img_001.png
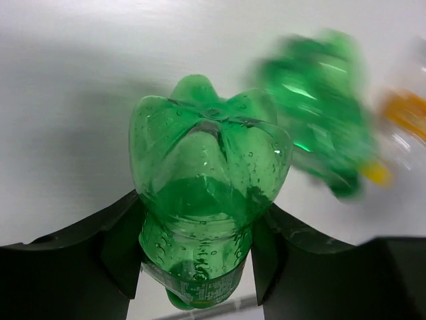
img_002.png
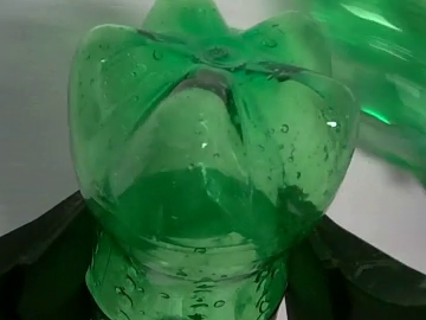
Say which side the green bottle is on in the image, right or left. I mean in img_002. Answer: Right
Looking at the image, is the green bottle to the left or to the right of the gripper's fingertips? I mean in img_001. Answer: Right
